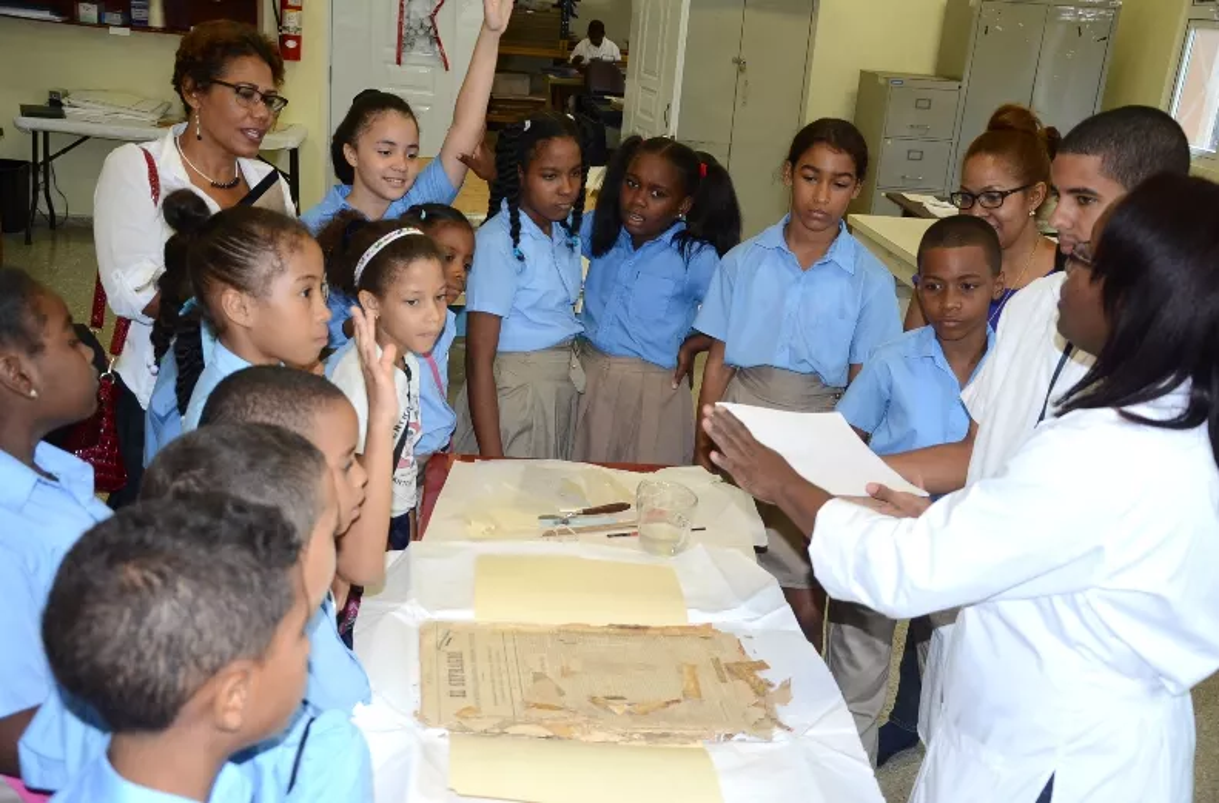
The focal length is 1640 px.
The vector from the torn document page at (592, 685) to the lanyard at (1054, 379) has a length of 70.5 centimetres.
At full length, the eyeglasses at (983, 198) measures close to 14.1 centimetres.
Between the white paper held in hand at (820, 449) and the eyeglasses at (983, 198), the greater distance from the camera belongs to the eyeglasses.
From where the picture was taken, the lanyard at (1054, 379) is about 208.3 centimetres away.
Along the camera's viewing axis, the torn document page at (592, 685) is 192.2 centimetres out.
